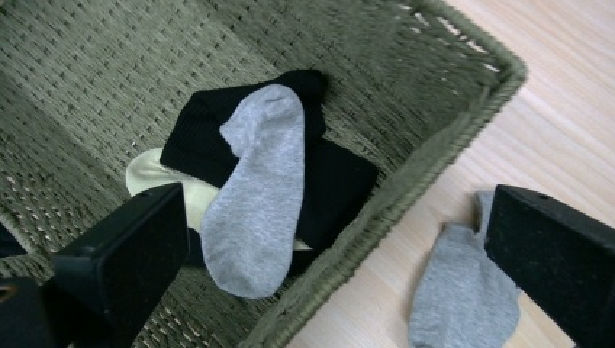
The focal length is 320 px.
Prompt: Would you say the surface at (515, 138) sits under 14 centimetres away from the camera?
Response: no

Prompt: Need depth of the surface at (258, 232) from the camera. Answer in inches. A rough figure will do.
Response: 9 inches

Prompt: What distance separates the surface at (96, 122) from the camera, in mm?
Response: 282 millimetres

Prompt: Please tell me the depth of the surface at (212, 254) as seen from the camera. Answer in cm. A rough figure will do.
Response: 23 centimetres

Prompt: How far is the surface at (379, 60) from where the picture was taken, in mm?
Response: 217 millimetres

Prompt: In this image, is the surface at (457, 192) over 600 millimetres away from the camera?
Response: no

